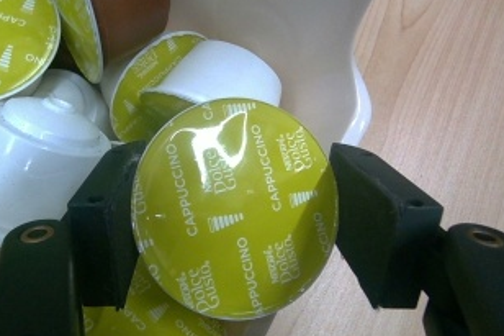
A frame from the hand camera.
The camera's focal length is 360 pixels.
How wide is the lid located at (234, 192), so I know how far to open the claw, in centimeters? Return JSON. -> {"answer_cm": 5.0}
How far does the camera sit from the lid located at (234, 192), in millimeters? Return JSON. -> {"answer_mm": 84}
